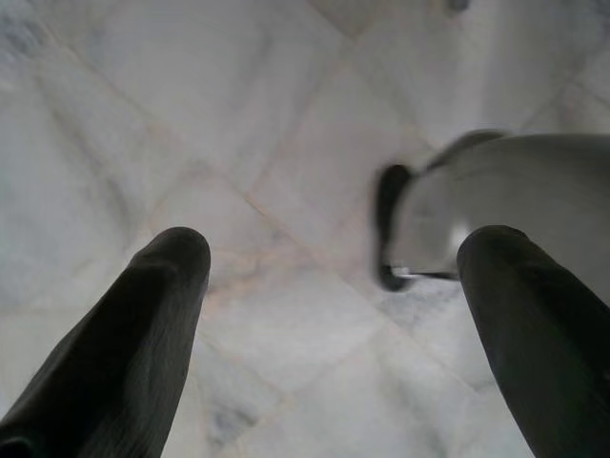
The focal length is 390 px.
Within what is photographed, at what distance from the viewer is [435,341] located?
0.607 meters

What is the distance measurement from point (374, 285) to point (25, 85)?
0.613m

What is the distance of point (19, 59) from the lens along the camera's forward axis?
58.1 centimetres

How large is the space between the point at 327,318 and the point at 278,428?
8.17 inches

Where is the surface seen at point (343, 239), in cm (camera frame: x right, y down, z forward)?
(5.3, 1.9, 59.1)

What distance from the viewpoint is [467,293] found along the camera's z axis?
10.0cm

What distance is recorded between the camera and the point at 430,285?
595mm

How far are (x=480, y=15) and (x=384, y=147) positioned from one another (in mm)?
221

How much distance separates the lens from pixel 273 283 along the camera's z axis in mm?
608

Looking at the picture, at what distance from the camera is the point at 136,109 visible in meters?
0.581

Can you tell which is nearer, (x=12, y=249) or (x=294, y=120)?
(x=294, y=120)

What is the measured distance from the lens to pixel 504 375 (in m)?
0.081

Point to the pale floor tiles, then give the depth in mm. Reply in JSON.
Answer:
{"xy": [238, 114], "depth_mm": 573}

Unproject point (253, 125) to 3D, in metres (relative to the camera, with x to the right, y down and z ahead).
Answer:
(-0.082, -0.151, 0.574)

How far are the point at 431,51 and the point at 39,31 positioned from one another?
57.4 cm

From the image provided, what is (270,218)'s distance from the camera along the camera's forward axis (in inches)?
23.36

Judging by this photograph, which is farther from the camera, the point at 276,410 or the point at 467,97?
the point at 276,410
